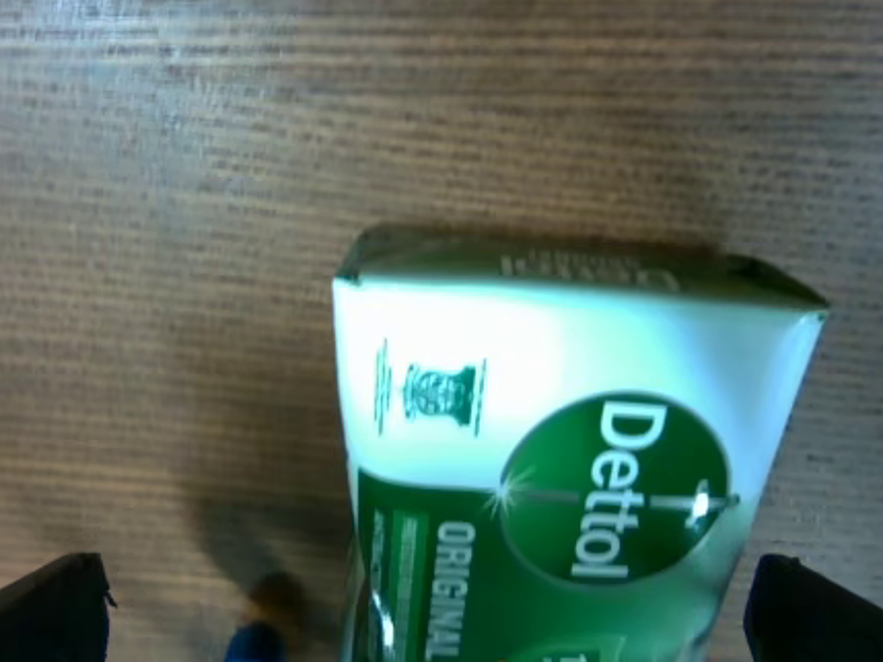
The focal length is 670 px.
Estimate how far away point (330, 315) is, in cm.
10.5
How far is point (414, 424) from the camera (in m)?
0.079
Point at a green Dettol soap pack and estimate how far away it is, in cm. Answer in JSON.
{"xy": [569, 377], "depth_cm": 7.7}
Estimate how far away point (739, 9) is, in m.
0.086
